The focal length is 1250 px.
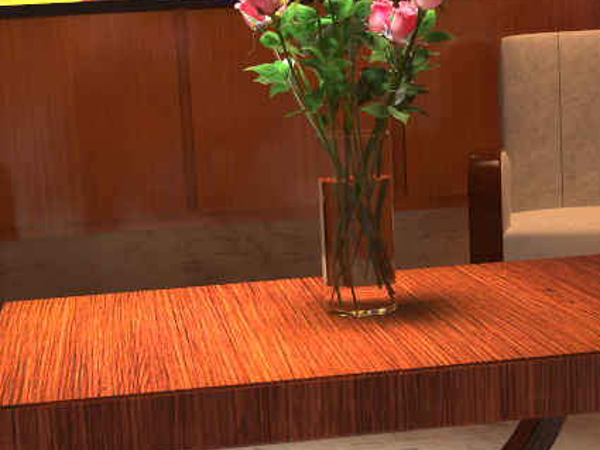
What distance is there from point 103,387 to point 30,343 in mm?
324

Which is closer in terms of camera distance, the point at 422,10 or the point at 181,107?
the point at 422,10

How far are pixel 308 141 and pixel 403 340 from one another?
9.62 ft

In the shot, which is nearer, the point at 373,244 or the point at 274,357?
the point at 274,357

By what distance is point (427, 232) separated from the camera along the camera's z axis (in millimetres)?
4854

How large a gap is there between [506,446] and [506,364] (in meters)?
0.67

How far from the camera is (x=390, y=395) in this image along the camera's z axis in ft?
5.41

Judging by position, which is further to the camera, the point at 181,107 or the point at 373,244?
the point at 181,107

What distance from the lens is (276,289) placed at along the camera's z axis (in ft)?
7.37

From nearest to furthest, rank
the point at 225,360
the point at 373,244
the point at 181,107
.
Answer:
1. the point at 225,360
2. the point at 373,244
3. the point at 181,107

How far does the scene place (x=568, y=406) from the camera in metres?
1.69

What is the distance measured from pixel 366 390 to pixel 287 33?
1.92ft

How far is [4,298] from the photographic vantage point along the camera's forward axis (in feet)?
15.2

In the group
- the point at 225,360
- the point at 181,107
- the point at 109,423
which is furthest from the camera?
the point at 181,107

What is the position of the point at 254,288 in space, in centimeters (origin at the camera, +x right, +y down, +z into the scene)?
(-8, 12, 227)

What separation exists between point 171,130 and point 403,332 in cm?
287

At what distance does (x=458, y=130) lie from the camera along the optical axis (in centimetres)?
478

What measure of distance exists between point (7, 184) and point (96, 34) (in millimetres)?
634

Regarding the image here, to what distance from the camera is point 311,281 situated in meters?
2.31

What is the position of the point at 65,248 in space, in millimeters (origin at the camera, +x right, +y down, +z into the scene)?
(-874, 90, 4652)

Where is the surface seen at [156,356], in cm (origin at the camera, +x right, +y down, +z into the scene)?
(-21, 19, 180)

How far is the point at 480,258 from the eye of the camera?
13.0 ft

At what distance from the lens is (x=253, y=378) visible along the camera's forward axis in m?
1.64
